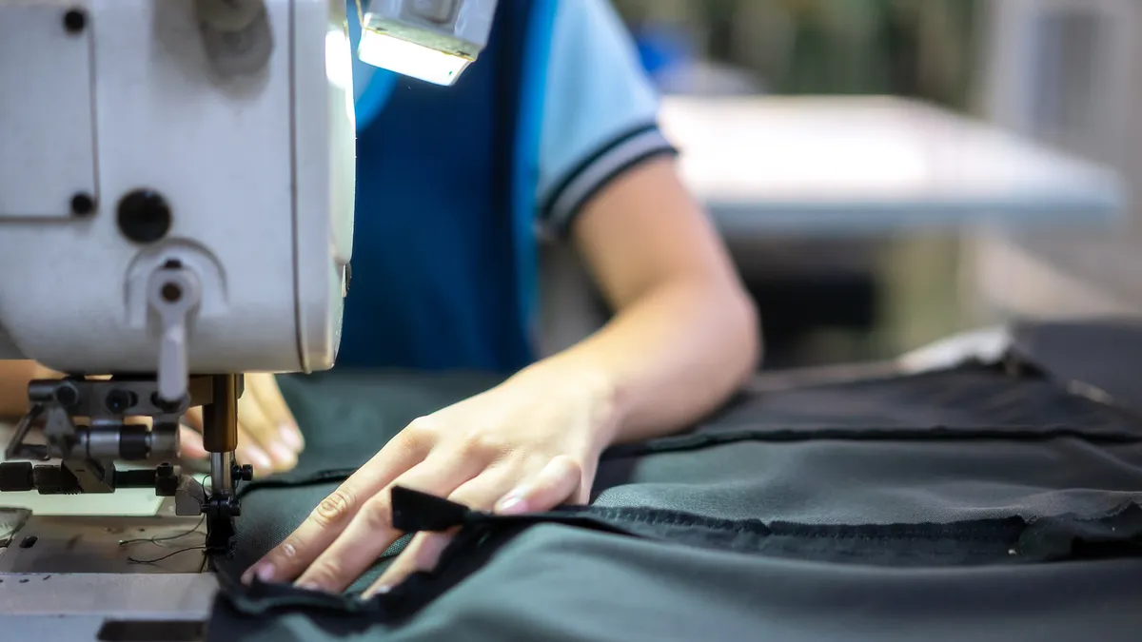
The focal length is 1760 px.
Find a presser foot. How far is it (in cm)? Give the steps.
Location: (223, 503)
Edge pixels: (217, 556), (229, 454)
Apparent size = sqrt((229 - 217)^2 + (556 - 454)^2) = 103 px
True size: about 4.0 cm
Distance = focal length * true size / apparent size = 1760 * 4.0 / 103 = 68.3 cm
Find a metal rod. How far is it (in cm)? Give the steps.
Location: (222, 415)
Edge pixels: (217, 452), (226, 375)
Apparent size = sqrt((226 - 217)^2 + (452 - 375)^2) = 78 px
True size: about 2.9 cm
Distance = focal length * true size / apparent size = 1760 * 2.9 / 78 = 65.4 cm
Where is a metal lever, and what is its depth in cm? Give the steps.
Location: (173, 324)
Edge pixels: (172, 402), (175, 265)
Apparent size = sqrt((175 - 172)^2 + (402 - 265)^2) = 137 px
True size: about 4.9 cm
Distance = focal length * true size / apparent size = 1760 * 4.9 / 137 = 62.9 cm
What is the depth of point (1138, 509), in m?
0.67
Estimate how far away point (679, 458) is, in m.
0.76
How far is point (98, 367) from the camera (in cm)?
64.4
